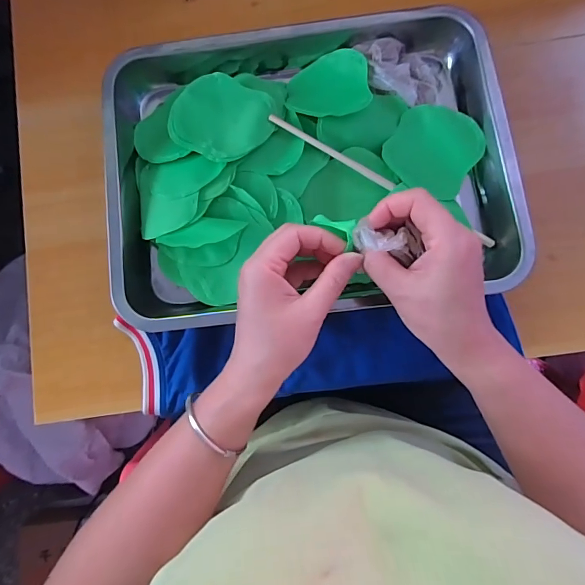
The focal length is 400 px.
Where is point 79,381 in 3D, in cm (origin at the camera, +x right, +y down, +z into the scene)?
(-20.5, 8.3, 38.4)

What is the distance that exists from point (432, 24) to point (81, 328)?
18.22 inches

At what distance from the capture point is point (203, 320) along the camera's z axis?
350mm

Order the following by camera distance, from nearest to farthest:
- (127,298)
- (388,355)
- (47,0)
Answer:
(127,298) < (388,355) < (47,0)

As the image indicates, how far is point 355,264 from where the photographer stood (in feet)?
0.902

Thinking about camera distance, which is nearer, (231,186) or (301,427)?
(231,186)

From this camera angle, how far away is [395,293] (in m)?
0.272

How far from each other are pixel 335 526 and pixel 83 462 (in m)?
0.558

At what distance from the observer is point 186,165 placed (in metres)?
0.343

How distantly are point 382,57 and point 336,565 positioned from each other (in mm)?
390

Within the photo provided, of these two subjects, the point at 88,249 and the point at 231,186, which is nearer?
the point at 231,186

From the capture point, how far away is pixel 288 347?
268 millimetres

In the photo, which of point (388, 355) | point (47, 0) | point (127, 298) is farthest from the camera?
point (47, 0)

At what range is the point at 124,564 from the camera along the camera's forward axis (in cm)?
27.3

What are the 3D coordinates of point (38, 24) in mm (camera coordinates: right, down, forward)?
(-298, -314, 427)

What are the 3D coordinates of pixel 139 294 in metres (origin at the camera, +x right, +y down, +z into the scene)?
(-0.134, 0.000, 0.346)

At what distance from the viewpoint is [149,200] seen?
35.2 cm

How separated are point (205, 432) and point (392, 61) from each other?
0.358 m

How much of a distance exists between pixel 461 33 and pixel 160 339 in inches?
16.06

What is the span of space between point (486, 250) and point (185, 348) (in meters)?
0.286

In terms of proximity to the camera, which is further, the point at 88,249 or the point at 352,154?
the point at 88,249

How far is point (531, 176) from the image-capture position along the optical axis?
1.398ft

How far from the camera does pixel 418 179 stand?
35.5 cm
